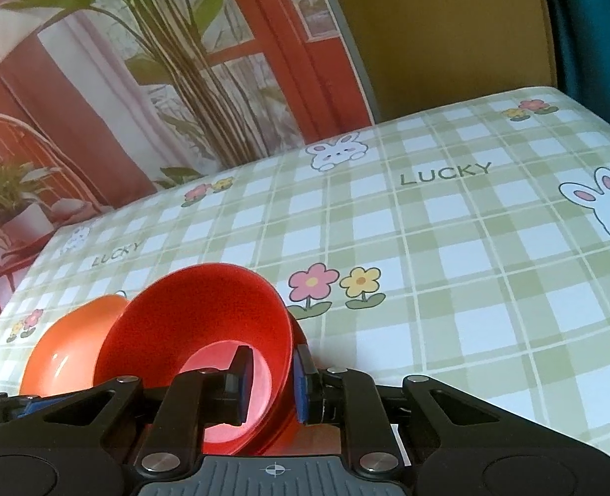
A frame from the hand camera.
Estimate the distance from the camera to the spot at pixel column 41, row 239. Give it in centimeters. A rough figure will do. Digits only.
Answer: 68
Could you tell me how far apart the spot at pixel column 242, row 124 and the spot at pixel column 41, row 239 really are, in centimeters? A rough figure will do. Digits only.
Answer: 54
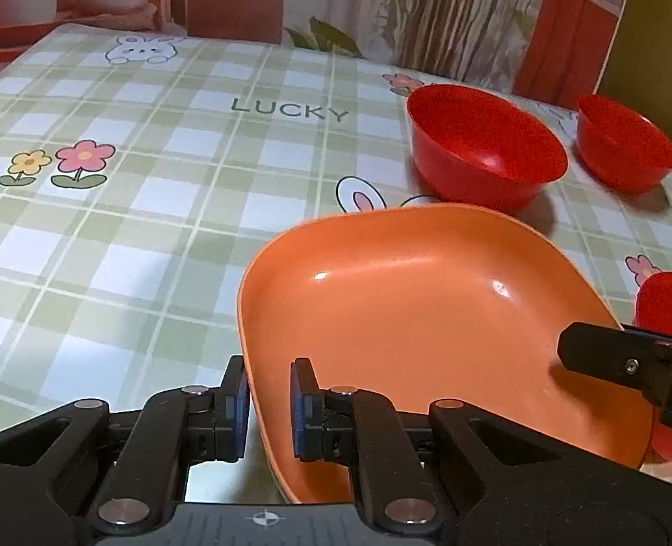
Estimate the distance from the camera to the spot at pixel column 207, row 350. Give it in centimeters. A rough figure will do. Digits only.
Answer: 22
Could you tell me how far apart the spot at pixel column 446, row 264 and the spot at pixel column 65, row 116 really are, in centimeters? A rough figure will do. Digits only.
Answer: 30
